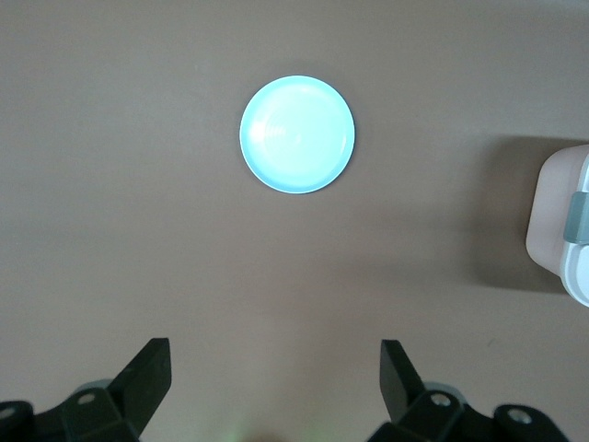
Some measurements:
Is distance camera to the point at (565, 340) smaller than 0.3m? No
Depth order question: does the point at (470, 149) come after the point at (179, 400) going away from the camera? No
depth from camera for the point at (456, 99)
(in meters) 0.570m
What is the distance between the camera and the point at (193, 25) (meters)? 0.572m
Using depth, how far is the point at (446, 64) from the point at (565, 340) (meters)? 0.523m
Say the depth of the point at (446, 64). (in meters) 0.562m
I'd like the distance from the camera to the point at (273, 171). (in meters) 0.598m
